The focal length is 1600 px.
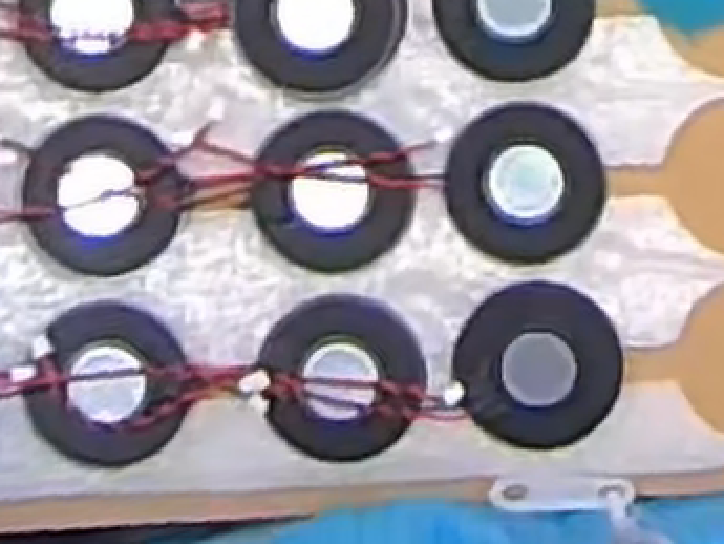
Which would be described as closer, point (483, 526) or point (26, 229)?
point (483, 526)

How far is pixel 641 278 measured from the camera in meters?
0.340

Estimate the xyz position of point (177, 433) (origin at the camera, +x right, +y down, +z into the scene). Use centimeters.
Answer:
(-3.8, 3.4, 34.3)

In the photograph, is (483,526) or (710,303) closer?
(483,526)

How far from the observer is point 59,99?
0.347 metres

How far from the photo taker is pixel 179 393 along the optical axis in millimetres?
343

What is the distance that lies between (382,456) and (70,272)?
0.076 metres

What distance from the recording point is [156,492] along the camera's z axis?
34.3cm

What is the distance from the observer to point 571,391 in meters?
0.336

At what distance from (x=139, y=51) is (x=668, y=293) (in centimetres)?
12.4

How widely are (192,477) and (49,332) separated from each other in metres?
0.042

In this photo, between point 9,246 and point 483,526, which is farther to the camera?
point 9,246

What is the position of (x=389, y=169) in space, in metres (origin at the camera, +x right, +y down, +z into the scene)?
(0.006, -0.022, 0.342)

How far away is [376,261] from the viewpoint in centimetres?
34.2

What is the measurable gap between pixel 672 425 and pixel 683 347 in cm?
1.7

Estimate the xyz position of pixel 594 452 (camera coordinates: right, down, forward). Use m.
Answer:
(0.050, 0.038, 0.338)

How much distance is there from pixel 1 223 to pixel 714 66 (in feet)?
0.513

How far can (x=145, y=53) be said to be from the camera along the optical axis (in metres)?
0.348

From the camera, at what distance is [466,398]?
34.0 cm

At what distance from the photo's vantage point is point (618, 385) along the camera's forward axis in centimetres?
33.8

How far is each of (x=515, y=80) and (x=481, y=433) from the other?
3.00 inches
